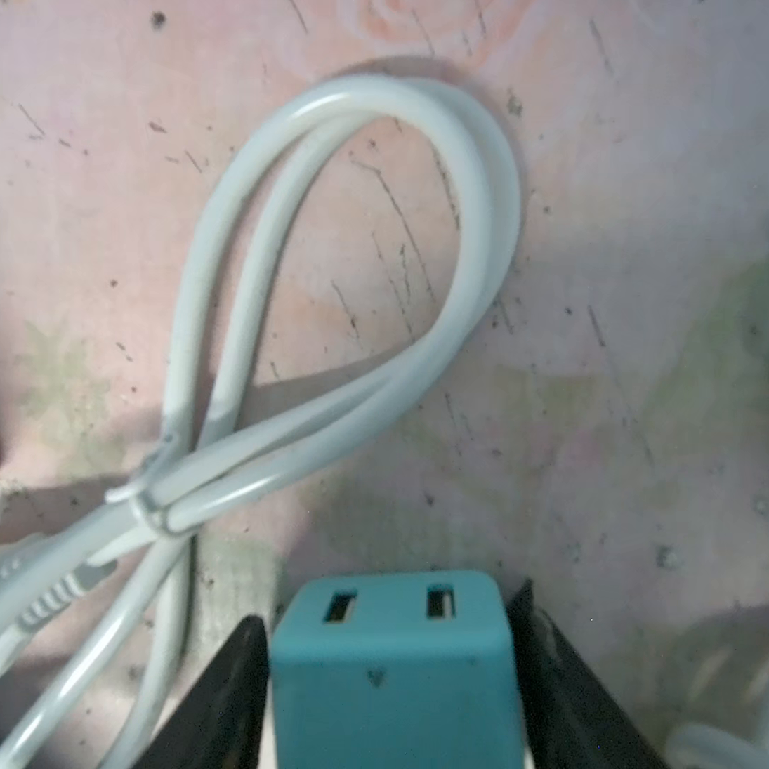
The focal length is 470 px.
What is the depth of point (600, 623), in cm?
9.6
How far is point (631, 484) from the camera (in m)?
0.09
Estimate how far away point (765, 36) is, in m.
0.09
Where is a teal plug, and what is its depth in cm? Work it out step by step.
Pixel: (395, 685)
Endpoints: (271, 669), (515, 669)
Apparent span = 515 - 271 = 244 px
Physical span ≈ 3.7 cm
Distance = focal length × physical span / apparent span = 470 × 3.7 / 244 = 7.1 cm
